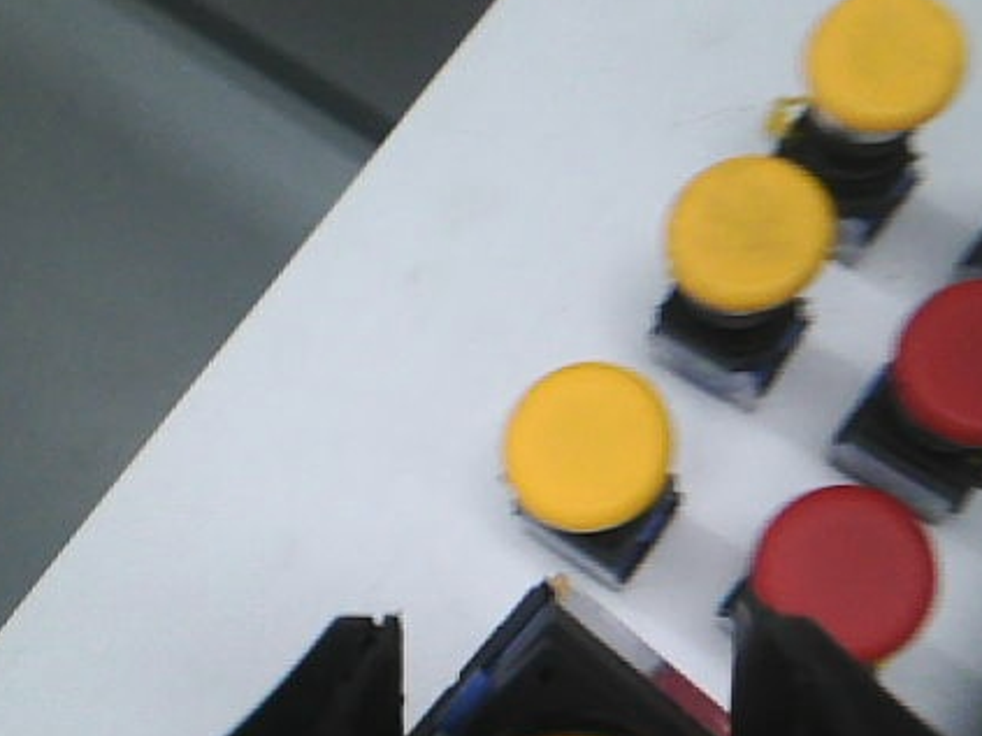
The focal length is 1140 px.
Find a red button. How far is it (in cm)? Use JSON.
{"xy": [843, 563], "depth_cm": 23.7}
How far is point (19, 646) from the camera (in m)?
0.320
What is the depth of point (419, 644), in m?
0.314
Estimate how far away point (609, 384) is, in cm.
25.2
